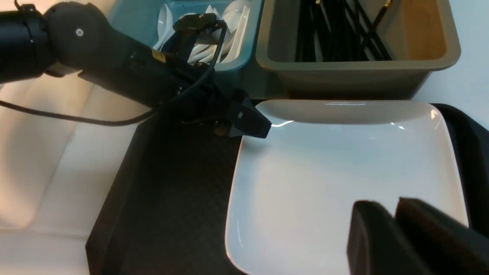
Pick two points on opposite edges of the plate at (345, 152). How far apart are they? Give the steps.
Actual size ~ 24.5 cm
Edge pixels: (231, 187), (461, 187)
Apparent size = 461 - 231 = 230 px
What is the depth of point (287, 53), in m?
0.562
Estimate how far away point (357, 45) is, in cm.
57.7
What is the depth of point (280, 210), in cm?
44.1
